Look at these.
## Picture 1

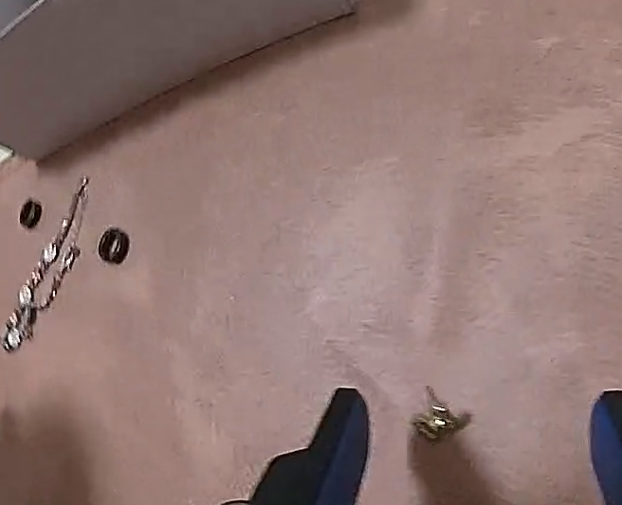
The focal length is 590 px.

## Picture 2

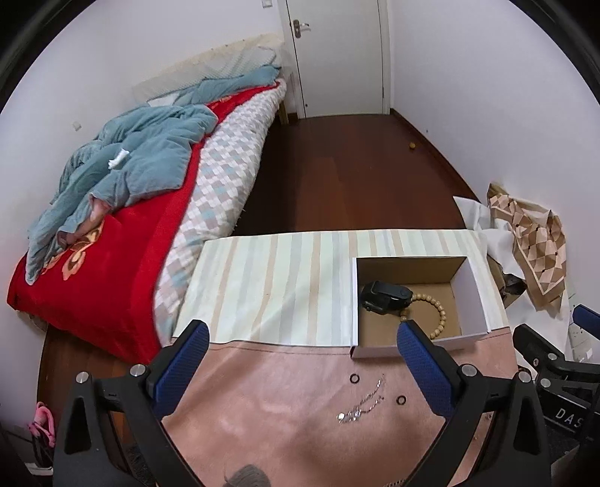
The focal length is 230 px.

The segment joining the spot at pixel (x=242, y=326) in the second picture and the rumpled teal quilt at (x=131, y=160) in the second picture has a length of 62 centimeters.
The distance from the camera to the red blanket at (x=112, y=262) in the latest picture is 38 centimeters.
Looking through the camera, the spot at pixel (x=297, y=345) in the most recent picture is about 31 centimeters away.
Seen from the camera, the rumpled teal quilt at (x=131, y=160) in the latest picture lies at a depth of 52 centimeters.
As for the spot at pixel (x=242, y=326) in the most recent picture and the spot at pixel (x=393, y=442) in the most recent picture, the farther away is the spot at pixel (x=242, y=326) in the most recent picture.
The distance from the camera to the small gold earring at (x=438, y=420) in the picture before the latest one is 14 centimeters.
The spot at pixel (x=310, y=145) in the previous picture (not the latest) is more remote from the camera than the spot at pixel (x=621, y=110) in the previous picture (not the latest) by 5 centimeters.
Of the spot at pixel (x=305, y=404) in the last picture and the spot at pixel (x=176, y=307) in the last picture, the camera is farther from the spot at pixel (x=176, y=307) in the last picture.
